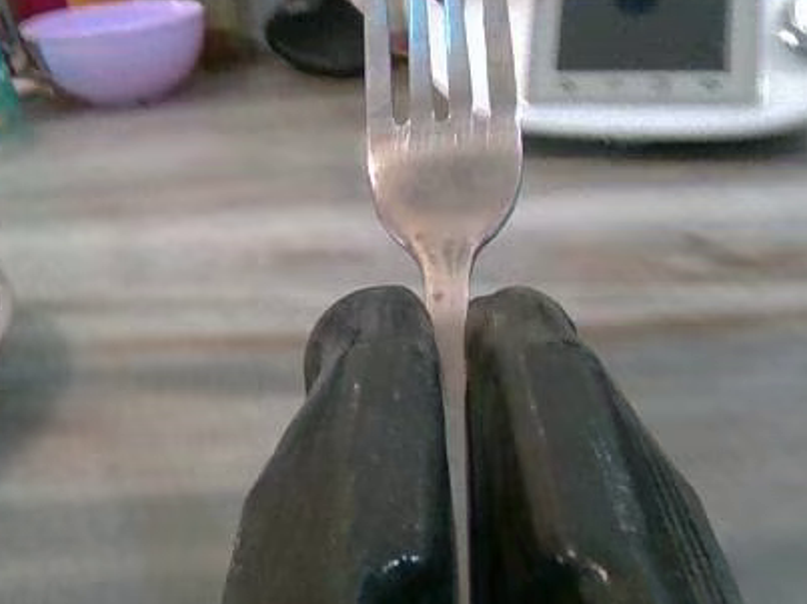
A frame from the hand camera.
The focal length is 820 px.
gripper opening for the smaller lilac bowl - 11.4 centimeters.
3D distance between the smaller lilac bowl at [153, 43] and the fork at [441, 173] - 52.1 centimeters.
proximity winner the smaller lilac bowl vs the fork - The fork.
